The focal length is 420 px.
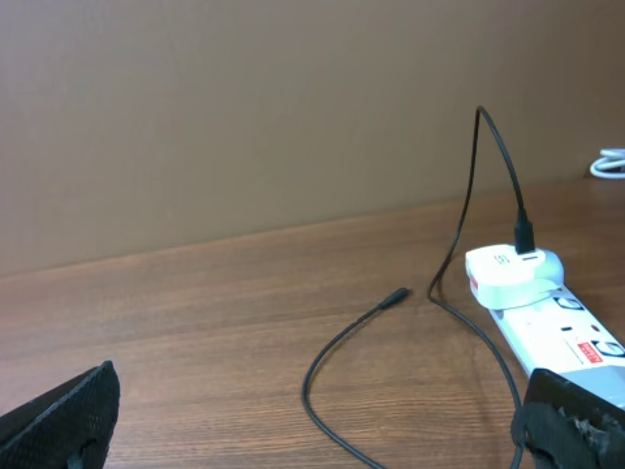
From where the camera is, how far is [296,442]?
302mm

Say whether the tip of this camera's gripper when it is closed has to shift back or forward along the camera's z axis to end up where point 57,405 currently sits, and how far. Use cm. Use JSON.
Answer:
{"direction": "back", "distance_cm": 2.0}

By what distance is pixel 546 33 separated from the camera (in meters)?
0.511

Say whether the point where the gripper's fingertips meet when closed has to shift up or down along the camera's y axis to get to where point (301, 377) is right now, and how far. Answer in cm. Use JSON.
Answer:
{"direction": "down", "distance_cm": 8.6}

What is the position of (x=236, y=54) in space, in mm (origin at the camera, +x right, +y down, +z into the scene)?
(-98, -234, 547)

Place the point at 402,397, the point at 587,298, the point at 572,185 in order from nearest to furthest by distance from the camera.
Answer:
the point at 402,397, the point at 587,298, the point at 572,185

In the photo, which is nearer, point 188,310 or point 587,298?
point 587,298

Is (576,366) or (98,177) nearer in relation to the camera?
(576,366)

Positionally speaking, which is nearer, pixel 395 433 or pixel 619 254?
pixel 395 433

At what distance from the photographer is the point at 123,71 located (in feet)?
1.858

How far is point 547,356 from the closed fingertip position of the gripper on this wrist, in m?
0.256

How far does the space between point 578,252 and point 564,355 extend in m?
0.189

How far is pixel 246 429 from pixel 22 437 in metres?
0.281

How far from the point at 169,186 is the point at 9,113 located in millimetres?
241

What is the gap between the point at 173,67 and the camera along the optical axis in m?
0.560

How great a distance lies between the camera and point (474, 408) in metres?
0.292

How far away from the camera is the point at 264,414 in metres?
0.331

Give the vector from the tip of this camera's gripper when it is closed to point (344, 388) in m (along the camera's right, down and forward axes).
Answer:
(0.024, 0.089, 0.242)

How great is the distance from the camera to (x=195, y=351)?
42.6 centimetres

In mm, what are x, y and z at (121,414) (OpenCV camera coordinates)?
(-165, 157, 368)

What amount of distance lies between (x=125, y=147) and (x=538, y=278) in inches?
21.87

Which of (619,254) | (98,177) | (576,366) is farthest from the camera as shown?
(98,177)

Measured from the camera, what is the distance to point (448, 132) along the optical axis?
573 millimetres

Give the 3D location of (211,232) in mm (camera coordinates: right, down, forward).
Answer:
(-158, -3, 668)

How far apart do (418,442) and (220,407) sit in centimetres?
16.2

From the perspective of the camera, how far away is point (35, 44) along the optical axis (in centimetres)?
55.9

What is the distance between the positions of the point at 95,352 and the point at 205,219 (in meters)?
0.257
